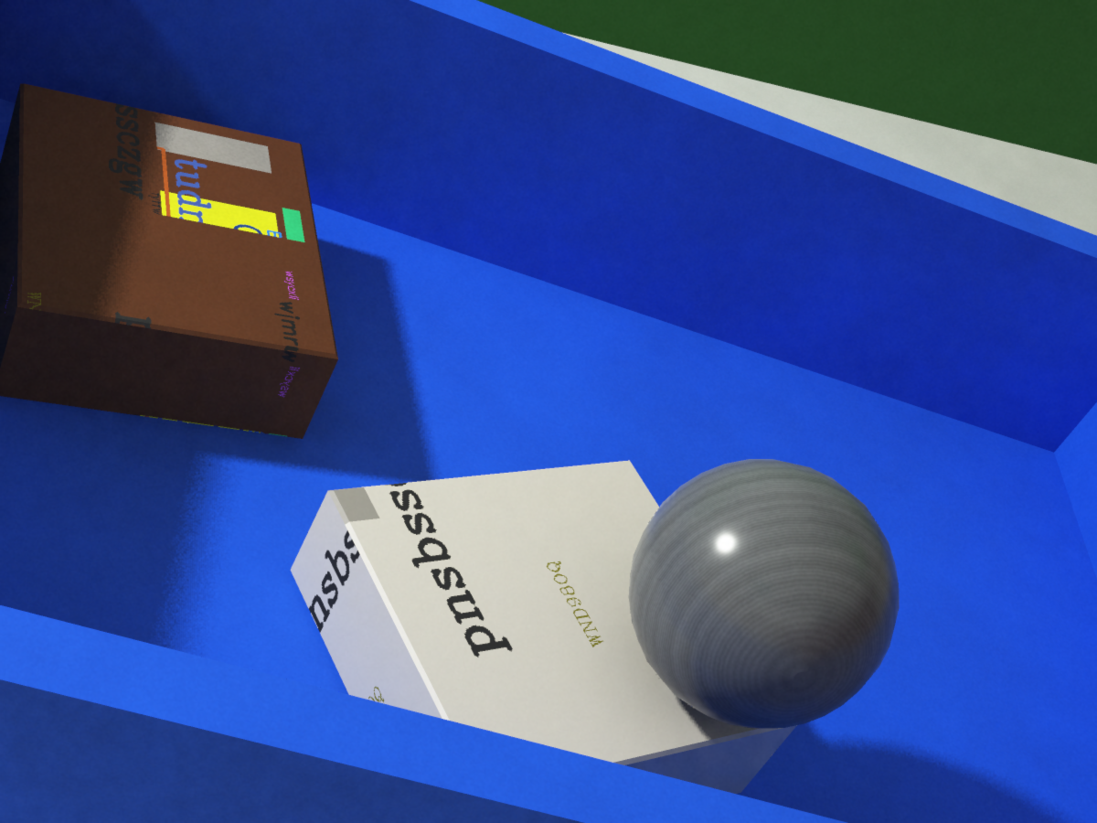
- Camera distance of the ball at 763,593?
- 0.333 m
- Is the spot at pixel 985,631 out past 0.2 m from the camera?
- Yep
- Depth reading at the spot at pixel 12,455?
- 0.380 m
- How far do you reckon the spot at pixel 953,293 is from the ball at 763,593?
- 0.214 m
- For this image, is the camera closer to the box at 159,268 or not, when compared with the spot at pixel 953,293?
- Yep
